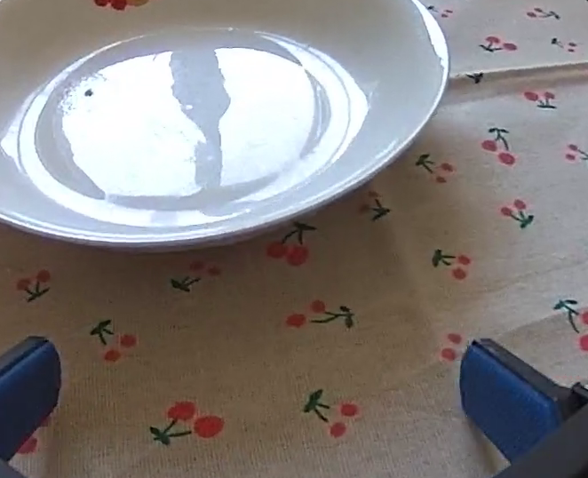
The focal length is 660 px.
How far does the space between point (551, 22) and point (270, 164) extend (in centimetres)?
17.7

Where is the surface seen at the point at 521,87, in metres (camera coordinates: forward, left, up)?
(0.255, -0.094, 0.061)

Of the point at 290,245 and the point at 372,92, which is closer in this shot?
the point at 290,245

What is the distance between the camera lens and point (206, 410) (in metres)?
0.16

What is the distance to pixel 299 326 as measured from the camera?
177 mm

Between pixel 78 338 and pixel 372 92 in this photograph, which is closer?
pixel 78 338

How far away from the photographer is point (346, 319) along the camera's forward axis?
0.585 ft

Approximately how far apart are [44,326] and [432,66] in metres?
0.14

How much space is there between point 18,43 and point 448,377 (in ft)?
0.67

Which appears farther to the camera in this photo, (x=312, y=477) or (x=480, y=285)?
(x=480, y=285)

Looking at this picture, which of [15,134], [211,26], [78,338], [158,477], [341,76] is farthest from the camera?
[211,26]

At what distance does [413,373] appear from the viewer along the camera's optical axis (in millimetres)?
166

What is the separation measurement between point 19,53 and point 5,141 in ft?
0.17

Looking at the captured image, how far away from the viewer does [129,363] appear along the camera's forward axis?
16.8cm

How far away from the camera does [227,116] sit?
23.7 centimetres

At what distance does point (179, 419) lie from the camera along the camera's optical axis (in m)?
0.16

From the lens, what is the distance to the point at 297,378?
166 millimetres

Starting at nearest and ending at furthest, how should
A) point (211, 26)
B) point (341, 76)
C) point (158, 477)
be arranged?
point (158, 477)
point (341, 76)
point (211, 26)

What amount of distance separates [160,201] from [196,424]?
79 millimetres

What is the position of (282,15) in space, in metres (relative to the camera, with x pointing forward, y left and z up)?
(0.270, 0.004, 0.095)

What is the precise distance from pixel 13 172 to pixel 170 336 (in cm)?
8.0

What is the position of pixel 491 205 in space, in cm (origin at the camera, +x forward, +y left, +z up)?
(20.9, -6.4, 1.0)

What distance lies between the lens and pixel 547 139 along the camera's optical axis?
0.763 ft
